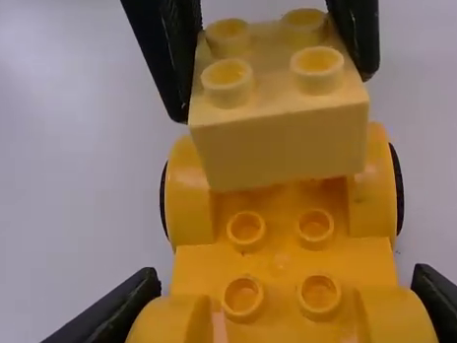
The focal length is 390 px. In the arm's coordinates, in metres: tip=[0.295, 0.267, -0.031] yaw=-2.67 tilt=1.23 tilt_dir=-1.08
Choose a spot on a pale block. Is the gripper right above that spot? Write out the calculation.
Pale block: at (278, 137)
Spot straight below the gripper: (286, 288)
Offset right in the image ≈ 0.001 m
Offset up in the image ≈ 0.012 m
Image right, in the arm's axes = (cos(yaw), sin(yaw)) = (cos(-2.67), sin(-2.67)) = (-0.891, -0.454)
Image up, in the arm's axes = (-sin(yaw), cos(yaw)) = (0.454, -0.891)
Move = offset right × image right + offset up × image up = 0.001 × (-0.891, -0.454) + 0.012 × (0.454, -0.891) = (0.005, -0.011) m
Goal = tip + move = (0.295, 0.267) + (0.005, -0.011) = (0.300, 0.256) m
Length of the move = √(0.005² + (-0.011)²) = 0.012 m
Lined up (within 0.02 m)? 0.012 < 0.02, so yes
